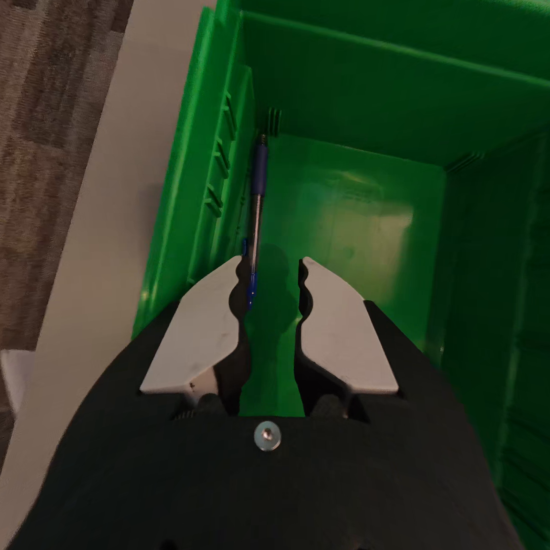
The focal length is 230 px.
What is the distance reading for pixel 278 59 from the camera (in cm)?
13.4

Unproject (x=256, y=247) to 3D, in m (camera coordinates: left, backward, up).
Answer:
(0.014, -0.175, 0.021)

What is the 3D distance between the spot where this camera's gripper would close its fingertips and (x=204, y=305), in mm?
63

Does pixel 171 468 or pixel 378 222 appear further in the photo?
pixel 378 222

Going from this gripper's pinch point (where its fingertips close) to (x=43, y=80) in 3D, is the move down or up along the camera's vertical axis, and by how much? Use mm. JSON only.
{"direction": "up", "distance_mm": 736}

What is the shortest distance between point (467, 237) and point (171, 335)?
0.731 feet

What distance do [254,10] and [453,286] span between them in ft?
0.734

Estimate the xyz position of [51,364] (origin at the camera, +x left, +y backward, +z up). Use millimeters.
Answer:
(171, -177, -69)

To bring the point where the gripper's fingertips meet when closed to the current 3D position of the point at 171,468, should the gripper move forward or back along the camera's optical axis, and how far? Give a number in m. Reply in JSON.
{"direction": "back", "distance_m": 0.099}

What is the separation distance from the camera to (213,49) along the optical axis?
3.72 inches

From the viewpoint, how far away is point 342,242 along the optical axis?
0.191 metres

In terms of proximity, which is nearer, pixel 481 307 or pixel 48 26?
pixel 481 307

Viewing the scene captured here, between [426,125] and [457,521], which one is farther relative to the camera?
[426,125]

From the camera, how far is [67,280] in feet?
0.590

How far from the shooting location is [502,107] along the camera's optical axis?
5.43 inches

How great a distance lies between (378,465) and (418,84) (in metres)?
0.184

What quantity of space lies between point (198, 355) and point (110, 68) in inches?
52.08

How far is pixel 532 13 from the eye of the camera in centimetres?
9.7

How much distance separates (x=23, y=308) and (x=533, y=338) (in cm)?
129.9

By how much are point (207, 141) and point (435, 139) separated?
16.6 cm

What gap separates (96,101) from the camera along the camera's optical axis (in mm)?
891

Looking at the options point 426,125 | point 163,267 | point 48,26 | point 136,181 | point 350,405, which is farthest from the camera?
point 48,26

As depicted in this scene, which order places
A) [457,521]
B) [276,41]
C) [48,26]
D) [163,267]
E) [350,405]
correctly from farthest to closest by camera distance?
[48,26] → [276,41] → [163,267] → [350,405] → [457,521]

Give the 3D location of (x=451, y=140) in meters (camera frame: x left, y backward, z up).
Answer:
(-0.129, -0.168, 0.098)

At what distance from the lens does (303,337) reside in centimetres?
7.7

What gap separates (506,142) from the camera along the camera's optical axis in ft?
0.529

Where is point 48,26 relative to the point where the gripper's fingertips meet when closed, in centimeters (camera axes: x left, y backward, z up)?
(87.5, -74.8, 95.2)
